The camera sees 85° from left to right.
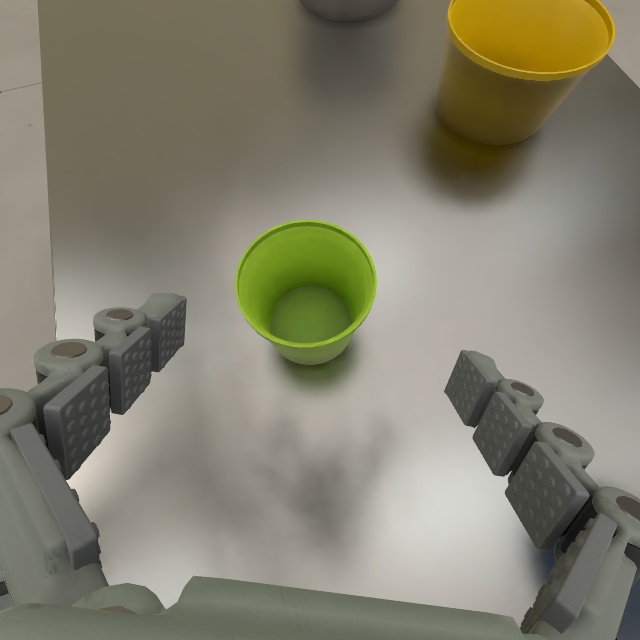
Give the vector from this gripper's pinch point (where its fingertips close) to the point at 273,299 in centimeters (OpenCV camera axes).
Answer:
(-4.4, -3.0, 16.7)

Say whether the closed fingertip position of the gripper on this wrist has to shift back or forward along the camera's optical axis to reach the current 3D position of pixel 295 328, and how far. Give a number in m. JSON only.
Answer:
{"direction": "forward", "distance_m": 0.169}

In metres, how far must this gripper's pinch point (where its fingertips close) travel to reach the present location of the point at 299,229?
0.138

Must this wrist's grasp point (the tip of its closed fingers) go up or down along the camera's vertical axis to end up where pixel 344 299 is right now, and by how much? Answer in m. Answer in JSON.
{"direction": "up", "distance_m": 0.030}

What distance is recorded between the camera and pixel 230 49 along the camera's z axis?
46.4 centimetres

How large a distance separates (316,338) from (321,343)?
0.306 feet

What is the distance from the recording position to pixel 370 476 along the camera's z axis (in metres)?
0.276

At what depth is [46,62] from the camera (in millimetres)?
461

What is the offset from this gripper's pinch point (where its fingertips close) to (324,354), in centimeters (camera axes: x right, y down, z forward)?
(0.2, 1.5, 11.9)

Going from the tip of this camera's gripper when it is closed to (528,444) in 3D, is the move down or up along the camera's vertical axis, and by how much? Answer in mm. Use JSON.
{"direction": "down", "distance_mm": 28}

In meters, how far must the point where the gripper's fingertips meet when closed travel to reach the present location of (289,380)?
0.163

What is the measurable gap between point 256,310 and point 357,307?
8.2cm

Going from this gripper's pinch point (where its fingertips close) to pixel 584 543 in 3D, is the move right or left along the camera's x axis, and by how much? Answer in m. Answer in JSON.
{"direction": "right", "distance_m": 0.053}

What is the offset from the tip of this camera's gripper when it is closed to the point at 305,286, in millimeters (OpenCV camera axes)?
(-15, -43, 184)

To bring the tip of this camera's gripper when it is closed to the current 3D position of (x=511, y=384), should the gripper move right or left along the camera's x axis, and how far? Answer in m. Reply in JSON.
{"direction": "right", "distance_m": 0.068}

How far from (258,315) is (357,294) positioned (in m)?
0.082

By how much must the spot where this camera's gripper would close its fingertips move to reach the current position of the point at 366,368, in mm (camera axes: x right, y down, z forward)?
(40, 32, 158)

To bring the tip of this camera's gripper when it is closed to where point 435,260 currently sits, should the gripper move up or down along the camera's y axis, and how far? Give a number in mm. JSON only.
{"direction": "up", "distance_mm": 70}

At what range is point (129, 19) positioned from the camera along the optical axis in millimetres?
491

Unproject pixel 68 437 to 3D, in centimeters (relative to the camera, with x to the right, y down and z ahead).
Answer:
(-5.8, 2.7, 8.0)
